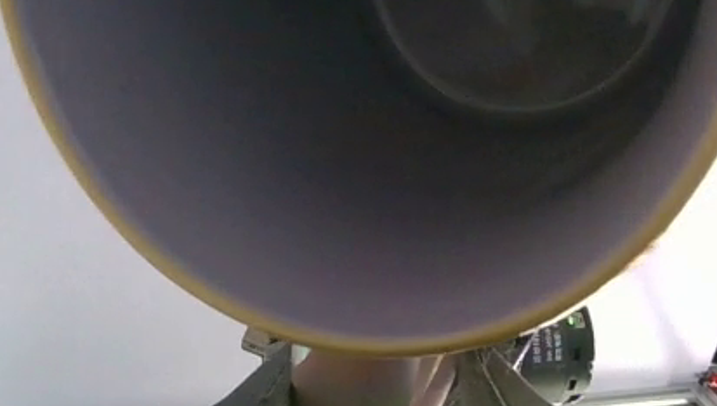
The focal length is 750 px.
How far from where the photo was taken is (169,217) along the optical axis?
0.102 m

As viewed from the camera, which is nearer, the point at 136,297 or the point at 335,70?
the point at 335,70

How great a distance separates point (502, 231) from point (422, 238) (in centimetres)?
1.3

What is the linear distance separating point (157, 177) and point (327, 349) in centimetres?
3.5

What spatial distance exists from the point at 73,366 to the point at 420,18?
75.3cm

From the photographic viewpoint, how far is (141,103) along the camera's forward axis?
11.0 centimetres

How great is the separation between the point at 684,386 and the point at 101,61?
108.5cm

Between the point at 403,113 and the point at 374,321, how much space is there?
74 millimetres

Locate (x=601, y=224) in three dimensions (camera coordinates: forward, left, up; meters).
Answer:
(0.090, -0.030, -0.003)

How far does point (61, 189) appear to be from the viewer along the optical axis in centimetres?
72.4

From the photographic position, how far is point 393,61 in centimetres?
16.9

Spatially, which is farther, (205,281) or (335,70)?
(335,70)

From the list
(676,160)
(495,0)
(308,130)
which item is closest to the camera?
(676,160)

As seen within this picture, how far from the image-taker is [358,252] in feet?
0.369

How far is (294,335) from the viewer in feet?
0.301

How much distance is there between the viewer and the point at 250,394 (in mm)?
106

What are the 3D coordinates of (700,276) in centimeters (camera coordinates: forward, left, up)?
(93.4, -44.2, -9.5)

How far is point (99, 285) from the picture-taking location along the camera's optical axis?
777mm

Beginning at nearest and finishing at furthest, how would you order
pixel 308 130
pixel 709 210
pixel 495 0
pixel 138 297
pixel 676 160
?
1. pixel 676 160
2. pixel 308 130
3. pixel 495 0
4. pixel 138 297
5. pixel 709 210

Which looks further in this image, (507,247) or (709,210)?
(709,210)

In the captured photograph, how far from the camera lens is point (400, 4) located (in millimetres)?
170

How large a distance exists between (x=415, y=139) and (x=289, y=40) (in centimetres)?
3.1

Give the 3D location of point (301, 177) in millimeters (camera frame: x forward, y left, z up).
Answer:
(126, 9, 4)
